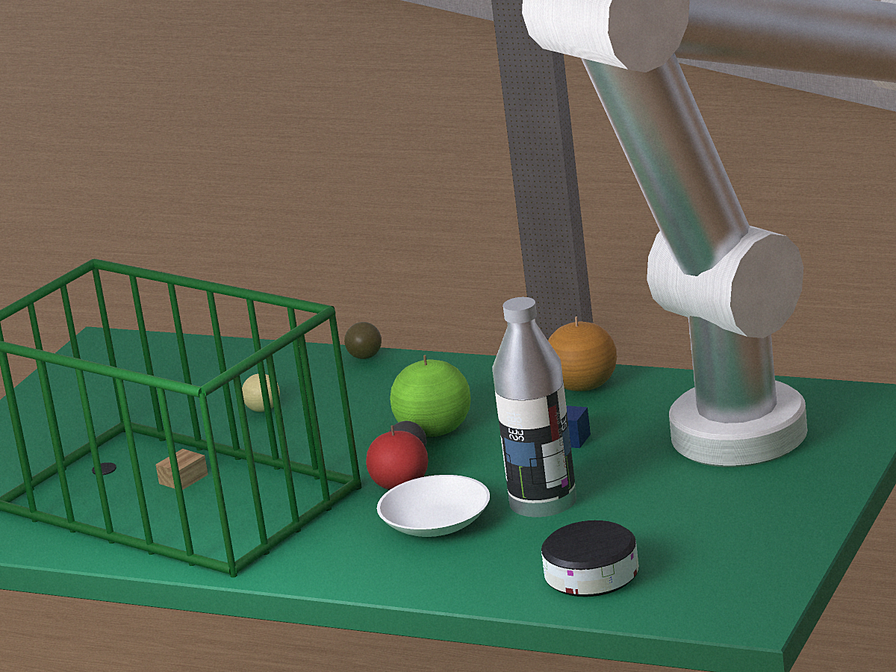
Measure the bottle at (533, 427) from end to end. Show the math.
True span ~ 21.2 cm
Edges: (518, 297), (544, 516)
Span in pixels = sqrt((544 - 518)**2 + (516 - 297)**2) = 221 px
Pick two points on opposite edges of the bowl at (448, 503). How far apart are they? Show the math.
True span ~ 10.5 cm
Edges: (379, 513), (489, 498)
Span in pixels = sqrt((489 - 379)**2 + (513 - 498)**2) = 111 px
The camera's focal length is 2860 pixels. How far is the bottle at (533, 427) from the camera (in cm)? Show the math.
Depth = focal length * true span / span in pixels = 2860 * 21.2 / 221 = 274.4 cm
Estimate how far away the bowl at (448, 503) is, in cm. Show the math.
Depth = focal length * true span / span in pixels = 2860 * 10.5 / 111 = 270.5 cm
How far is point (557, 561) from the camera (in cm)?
253.1
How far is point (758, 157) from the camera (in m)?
5.350
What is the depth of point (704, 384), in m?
2.730
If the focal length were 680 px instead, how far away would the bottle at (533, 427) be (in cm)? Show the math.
Depth = focal length * true span / span in pixels = 680 * 21.2 / 221 = 65.2 cm
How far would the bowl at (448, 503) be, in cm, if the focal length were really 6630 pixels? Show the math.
Depth = focal length * true span / span in pixels = 6630 * 10.5 / 111 = 627.2 cm
